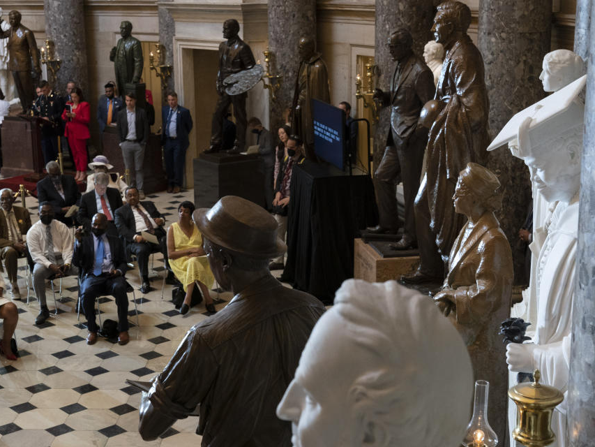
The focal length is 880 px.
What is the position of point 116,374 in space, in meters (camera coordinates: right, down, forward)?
(-1.68, 1.39, 8.08)

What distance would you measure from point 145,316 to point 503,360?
18.2ft

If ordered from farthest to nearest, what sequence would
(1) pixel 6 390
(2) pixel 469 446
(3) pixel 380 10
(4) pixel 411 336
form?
(3) pixel 380 10 → (1) pixel 6 390 → (2) pixel 469 446 → (4) pixel 411 336

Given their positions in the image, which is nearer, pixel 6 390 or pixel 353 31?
pixel 6 390

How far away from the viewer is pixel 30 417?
7.23 meters

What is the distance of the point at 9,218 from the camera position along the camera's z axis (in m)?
10.1

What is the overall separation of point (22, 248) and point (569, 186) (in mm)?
7952

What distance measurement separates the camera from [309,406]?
146cm

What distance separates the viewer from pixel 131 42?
15.6m

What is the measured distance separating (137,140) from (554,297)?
1199cm

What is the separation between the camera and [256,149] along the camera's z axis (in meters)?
13.4

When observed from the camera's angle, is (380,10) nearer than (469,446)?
No

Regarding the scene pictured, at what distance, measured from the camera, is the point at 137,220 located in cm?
1037

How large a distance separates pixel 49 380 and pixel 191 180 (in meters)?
7.90

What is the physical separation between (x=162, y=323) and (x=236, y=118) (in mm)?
5014

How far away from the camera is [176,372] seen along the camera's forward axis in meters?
2.92

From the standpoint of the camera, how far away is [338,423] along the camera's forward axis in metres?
1.41

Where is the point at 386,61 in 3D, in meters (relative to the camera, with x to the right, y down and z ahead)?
(1.04, -1.90, 10.34)

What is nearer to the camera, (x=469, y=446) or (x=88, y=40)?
(x=469, y=446)

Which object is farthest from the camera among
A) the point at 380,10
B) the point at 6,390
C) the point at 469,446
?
the point at 380,10

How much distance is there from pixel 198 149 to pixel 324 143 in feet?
22.0

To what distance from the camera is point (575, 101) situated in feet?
10.3

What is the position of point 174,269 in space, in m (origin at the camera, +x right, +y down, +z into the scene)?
(-1.35, 0.51, 9.58)
